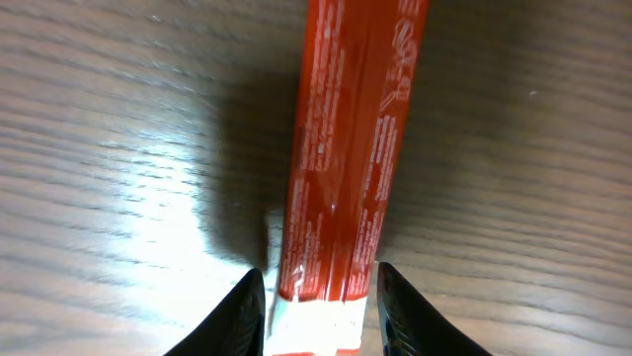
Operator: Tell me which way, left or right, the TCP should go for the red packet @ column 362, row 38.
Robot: Right
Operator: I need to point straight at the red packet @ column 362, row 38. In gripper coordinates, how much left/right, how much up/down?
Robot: Right 1.1 cm; up 7.0 cm
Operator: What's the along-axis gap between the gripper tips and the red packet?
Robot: 0.7 cm
